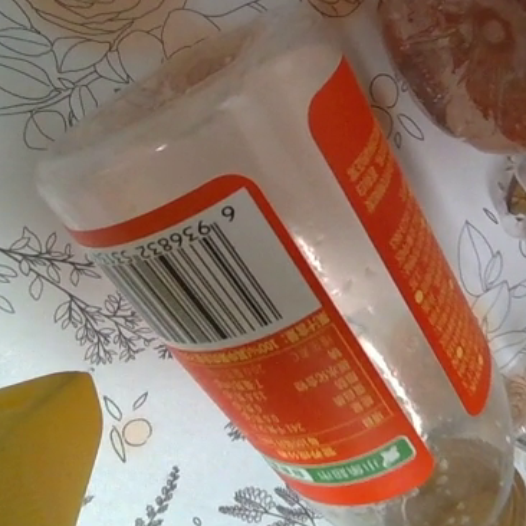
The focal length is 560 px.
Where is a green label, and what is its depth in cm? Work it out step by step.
Location: (390, 456)
Opposite edges: (283, 475), (414, 454)
Apparent size = sqrt((414 - 283)^2 + (475 - 454)^2) = 133 px
Actual size: about 2.7 cm
Distance = focal length * actual size / apparent size = 560 * 2.7 / 133 = 11.4 cm
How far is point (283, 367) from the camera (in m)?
0.092
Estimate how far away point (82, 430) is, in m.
0.088
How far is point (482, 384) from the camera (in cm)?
11.4
